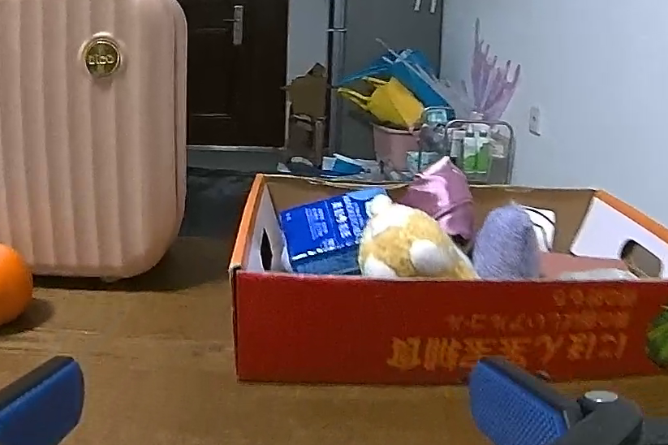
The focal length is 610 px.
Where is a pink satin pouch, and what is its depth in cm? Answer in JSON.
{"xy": [441, 195], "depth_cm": 41.5}
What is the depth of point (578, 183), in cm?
150.8
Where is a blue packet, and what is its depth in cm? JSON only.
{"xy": [323, 231], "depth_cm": 39.7}
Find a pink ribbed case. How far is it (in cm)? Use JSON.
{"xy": [6, 126], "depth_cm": 41.0}
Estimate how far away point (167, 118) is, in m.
0.434
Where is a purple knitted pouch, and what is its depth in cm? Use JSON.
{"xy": [510, 244], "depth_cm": 34.6}
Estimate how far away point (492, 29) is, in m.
2.160
